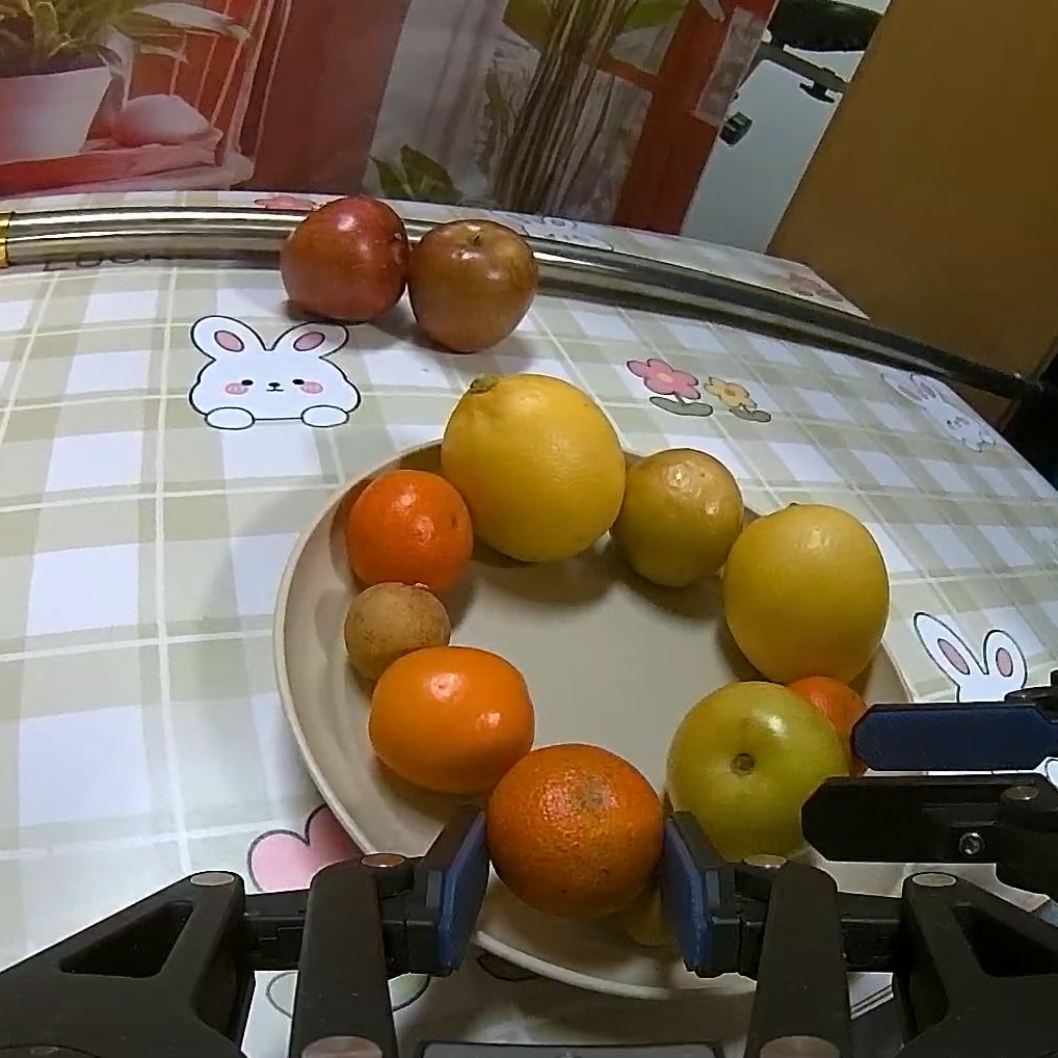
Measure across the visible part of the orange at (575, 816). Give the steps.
Physical size: about 3.2 cm
Edges: (575, 743), (575, 919)
Size in pixels = 919 - 743 = 176 px
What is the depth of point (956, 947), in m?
0.074
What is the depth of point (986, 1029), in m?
0.057
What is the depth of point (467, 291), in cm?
31.0
